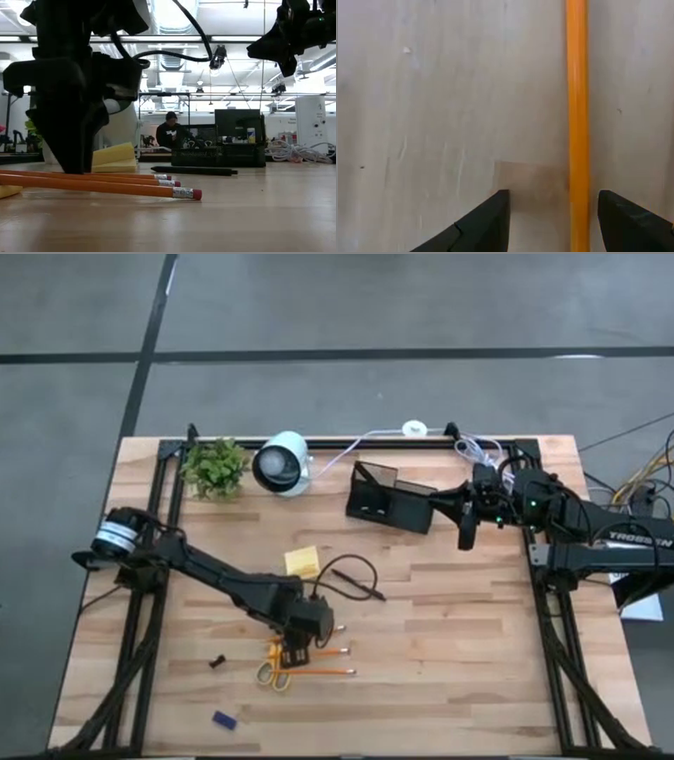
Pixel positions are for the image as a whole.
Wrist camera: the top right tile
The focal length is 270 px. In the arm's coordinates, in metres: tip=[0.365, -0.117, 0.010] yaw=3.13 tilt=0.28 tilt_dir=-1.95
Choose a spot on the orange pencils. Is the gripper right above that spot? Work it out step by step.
Orange pencils: at (576, 126)
Spot straight below the gripper: (554, 200)
Offset right in the image ≈ 0.007 m
Offset up in the image ≈ 0.030 m
Image right, in the arm's axes = (cos(yaw), sin(yaw)) = (cos(3.13), sin(3.13)) = (-1.000, 0.012)
Image up, in the arm's axes = (-sin(yaw), cos(yaw)) = (-0.012, -1.000)
Move = offset right * image right + offset up * image up = 0.007 * (-1.000, 0.012) + 0.030 * (-0.012, -1.000) = (-0.007, -0.030) m
Target = tip + move = (0.365, -0.117) + (-0.007, -0.030) = (0.358, -0.147) m
Distance to move = sqrt((-0.007)^2 + (-0.030)^2) = 0.031 m
Lined up (within 0.02 m)? 0.031 >= 0.02, so no
